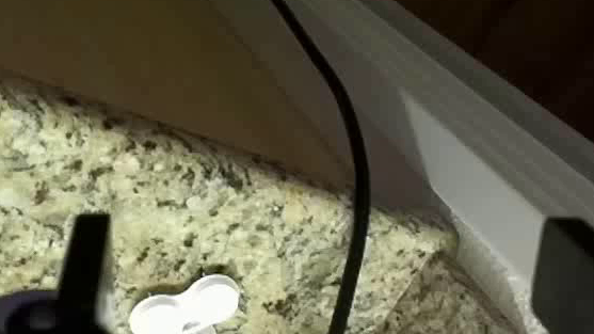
[request] Work out how far the surface at x=229, y=201 is from the camera's viewpoint. (Unit: cm) No need to be exact. Reply in plain English.
[reply] Approximately 42 cm.
[request] Depth estimate for the surface at x=311, y=219, please. (Unit: cm) No need to be exact. Reply in plain English.
[reply] 44 cm.
[request] How far off is the surface at x=519, y=196 from whoever took this picture, in cm? No need to be exact. Reply in plain English.
[reply] Depth: 44 cm.
[request] how far away is the surface at x=562, y=287 from the camera in this shot
(Unit: cm) No need to be exact. Reply in plain English.
[reply] 16 cm.
[request] Estimate the distance between the camera and the surface at x=263, y=260. (Unit: cm) No need to be exact. Reply in plain English.
[reply] 45 cm, roughly.
[request] Give the depth of the surface at x=234, y=247 relative to the camera. (Unit: cm) No need to be exact. Reply in plain English.
[reply] Roughly 43 cm.
[request] Estimate depth: the surface at x=283, y=267. (Unit: cm) No need to be exact. Reply in plain English.
[reply] 45 cm, roughly.
